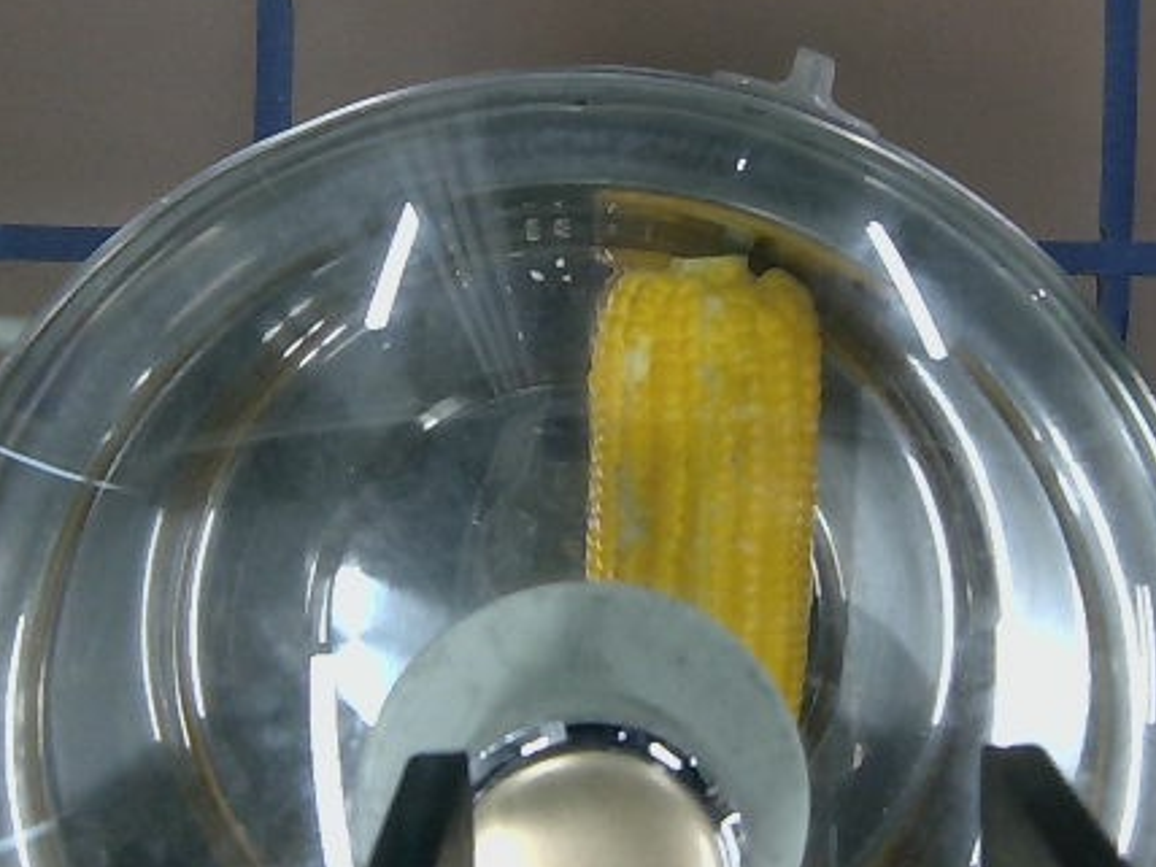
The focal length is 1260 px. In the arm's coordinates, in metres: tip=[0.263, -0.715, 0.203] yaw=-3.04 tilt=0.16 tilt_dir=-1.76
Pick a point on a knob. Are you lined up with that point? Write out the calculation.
Knob: at (598, 865)
Going straight down, the gripper lands at: (718, 797)
Error right in the image ≈ -0.016 m
Error up in the image ≈ -0.006 m
Image right, in the arm's axes = (cos(yaw), sin(yaw)) = (cos(-3.04), sin(-3.04)) = (-0.995, -0.101)
Image up, in the arm's axes = (-sin(yaw), cos(yaw)) = (0.101, -0.995)
Move = error right × image right + error up × image up = -0.016 × (-0.995, -0.101) + (-0.006) × (0.101, -0.995) = (0.015, 0.008) m
New position = tip + move = (0.263, -0.715) + (0.015, 0.008) = (0.278, -0.707) m
Distance to move = √(0.015² + 0.008²) = 0.017 m
Lined up (within 0.02 m)? 0.017 < 0.02, so yes
